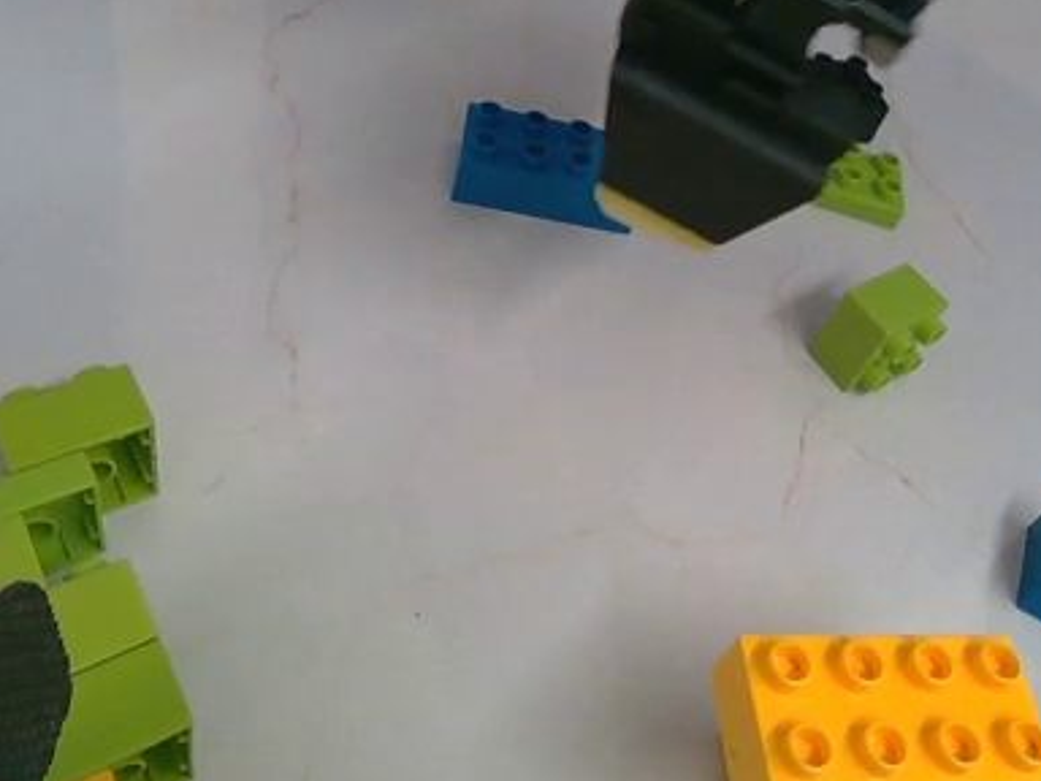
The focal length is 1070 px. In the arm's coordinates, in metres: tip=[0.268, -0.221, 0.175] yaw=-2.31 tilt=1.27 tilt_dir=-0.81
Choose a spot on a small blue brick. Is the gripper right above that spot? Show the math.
Small blue brick: pixel (535, 164)
Going straight down, the gripper lands: below the image
Offset right in the image ~ 0.018 m
Offset up in the image ~ 0.231 m
Image right, in the arm's axes = (cos(yaw), sin(yaw)) = (cos(-2.31), sin(-2.31)) = (-0.674, -0.739)
Image up, in the arm's axes = (-sin(yaw), cos(yaw)) = (0.739, -0.674)
Move = offset right * image right + offset up * image up = 0.018 * (-0.674, -0.739) + 0.231 * (0.739, -0.674) = (0.159, -0.169) m
New position = tip + move = (0.268, -0.221) + (0.159, -0.169) = (0.427, -0.390) m
Distance to move = sqrt(0.159**2 + (-0.169)**2) = 0.232 m
Lined up (within 0.02 m)? 0.232 >= 0.02, so no
